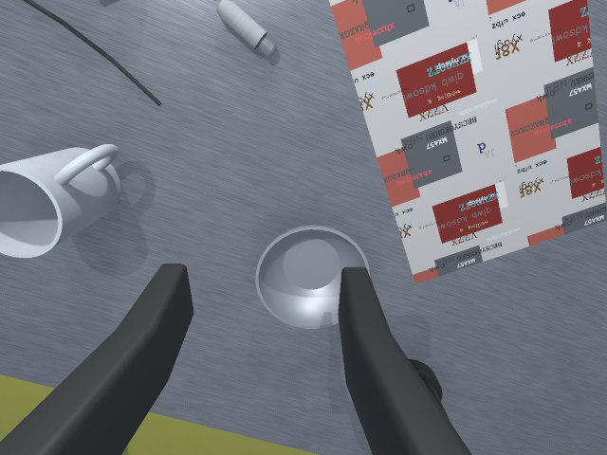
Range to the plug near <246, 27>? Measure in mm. Roughly 304 millimeters.
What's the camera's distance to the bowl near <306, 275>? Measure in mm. Roughly 399 millimeters.
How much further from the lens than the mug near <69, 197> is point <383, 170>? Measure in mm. Roughly 81 millimeters.
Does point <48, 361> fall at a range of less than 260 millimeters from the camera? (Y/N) N.
